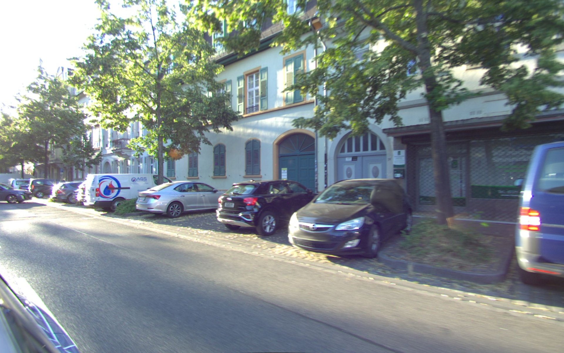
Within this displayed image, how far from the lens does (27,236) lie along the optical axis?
327 inches

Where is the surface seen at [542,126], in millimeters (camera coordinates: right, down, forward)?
(7729, -1384, 8556)

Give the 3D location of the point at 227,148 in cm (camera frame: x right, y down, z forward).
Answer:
(-320, -170, 1870)

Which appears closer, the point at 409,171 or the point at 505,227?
the point at 505,227

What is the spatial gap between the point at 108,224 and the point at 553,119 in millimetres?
14112

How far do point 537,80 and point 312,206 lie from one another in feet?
15.2

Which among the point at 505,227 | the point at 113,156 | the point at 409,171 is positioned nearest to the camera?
the point at 505,227

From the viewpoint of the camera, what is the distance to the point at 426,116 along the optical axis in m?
10.9

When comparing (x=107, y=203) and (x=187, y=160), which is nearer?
(x=107, y=203)

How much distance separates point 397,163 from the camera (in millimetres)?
11502

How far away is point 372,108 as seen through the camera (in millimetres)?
9318

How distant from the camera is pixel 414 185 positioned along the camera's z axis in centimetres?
1143

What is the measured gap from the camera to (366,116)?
802 centimetres

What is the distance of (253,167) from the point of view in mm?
17019

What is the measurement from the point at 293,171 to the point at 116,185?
29.3 feet

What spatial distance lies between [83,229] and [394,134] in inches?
437

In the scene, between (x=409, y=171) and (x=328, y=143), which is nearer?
(x=409, y=171)

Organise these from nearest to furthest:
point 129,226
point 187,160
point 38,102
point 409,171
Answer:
point 129,226
point 409,171
point 187,160
point 38,102

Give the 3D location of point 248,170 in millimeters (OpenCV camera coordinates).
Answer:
(-1693, -276, 17344)

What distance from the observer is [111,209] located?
47.1 ft

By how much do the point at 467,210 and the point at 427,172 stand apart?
192cm

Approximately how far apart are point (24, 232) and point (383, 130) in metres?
12.0

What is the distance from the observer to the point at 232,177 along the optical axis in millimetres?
18368
